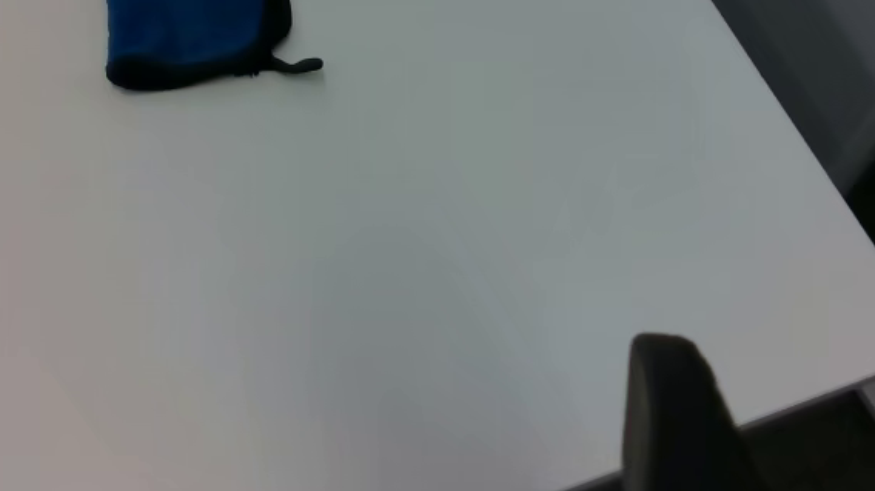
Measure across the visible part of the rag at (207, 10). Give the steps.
Physical size ≈ 11.1 cm
Edges: (108, 15), (290, 6)
Apparent size = √((290 − 108)² + (15 − 6)²) = 182 px
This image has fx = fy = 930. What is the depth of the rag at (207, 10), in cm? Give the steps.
Depth = focal length × physical size ÷ apparent size = 930 × 11.1 ÷ 182 = 56.7 cm
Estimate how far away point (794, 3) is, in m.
0.765
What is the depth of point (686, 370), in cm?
11.1
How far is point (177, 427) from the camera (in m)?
0.459
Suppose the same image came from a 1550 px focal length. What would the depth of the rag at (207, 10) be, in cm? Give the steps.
Depth = focal length × physical size ÷ apparent size = 1550 × 11.1 ÷ 182 = 94.5 cm
